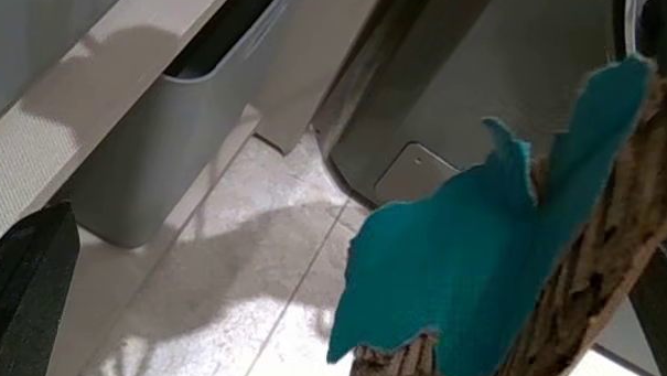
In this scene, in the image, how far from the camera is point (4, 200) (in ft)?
0.956

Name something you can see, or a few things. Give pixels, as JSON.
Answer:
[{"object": "trash scrap", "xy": [507, 292]}]

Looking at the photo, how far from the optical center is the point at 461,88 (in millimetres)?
699

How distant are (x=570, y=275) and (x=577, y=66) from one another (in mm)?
574

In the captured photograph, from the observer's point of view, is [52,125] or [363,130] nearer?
[52,125]

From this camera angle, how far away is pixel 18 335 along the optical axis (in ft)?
0.298

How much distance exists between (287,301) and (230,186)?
15.6cm

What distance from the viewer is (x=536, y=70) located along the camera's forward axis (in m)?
0.654

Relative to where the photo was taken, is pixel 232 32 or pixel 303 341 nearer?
pixel 232 32

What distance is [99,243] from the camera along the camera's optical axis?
0.760 meters

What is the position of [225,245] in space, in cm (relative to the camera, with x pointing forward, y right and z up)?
(81.7, -12.4, -6.6)

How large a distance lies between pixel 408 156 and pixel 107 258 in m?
0.342

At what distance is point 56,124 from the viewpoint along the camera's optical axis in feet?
1.035

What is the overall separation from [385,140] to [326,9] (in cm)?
16.0

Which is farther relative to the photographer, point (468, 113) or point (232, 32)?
point (468, 113)

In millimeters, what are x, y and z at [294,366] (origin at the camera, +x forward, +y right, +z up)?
(766, -42, -193)

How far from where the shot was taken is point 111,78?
337 mm

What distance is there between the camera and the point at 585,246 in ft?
0.322
